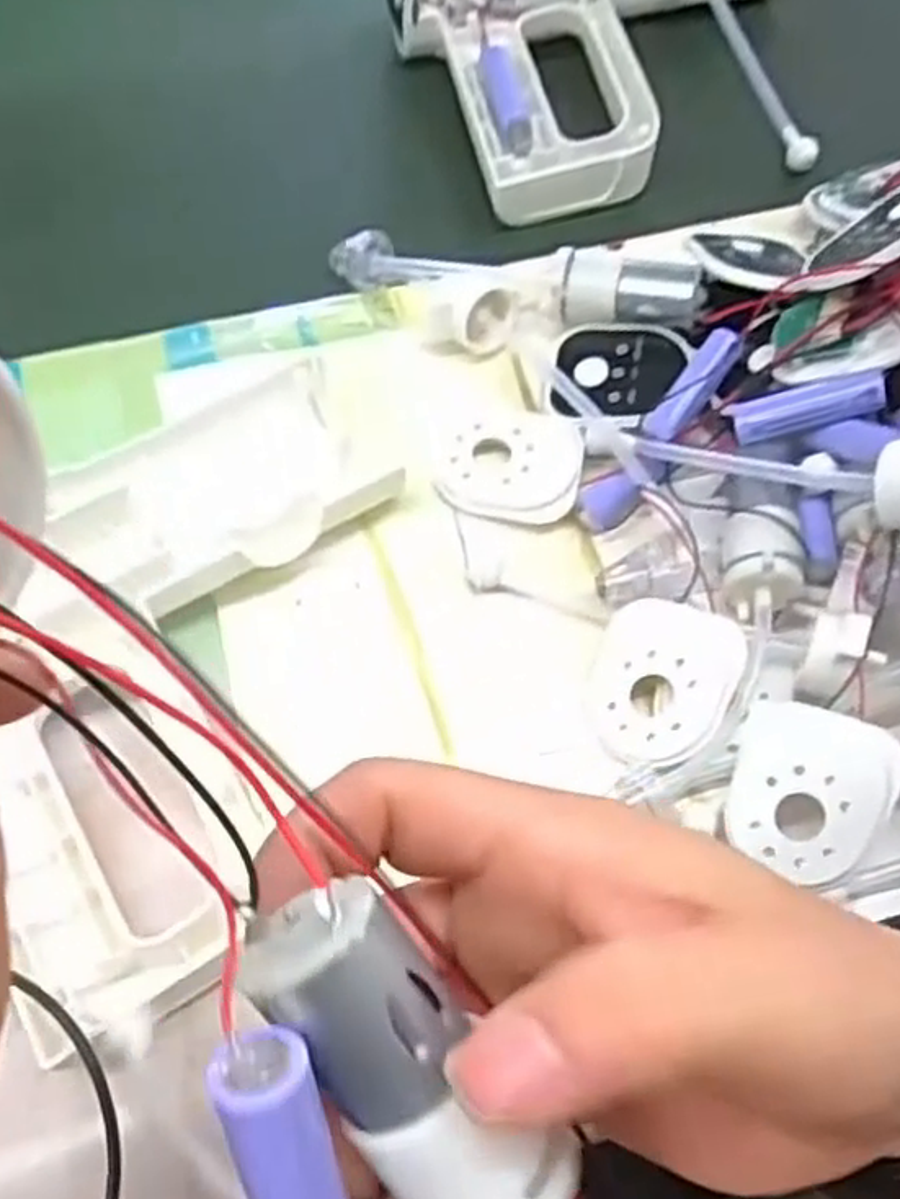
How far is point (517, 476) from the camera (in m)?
0.403
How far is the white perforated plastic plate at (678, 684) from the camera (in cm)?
36.8
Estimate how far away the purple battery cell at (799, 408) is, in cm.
37.2
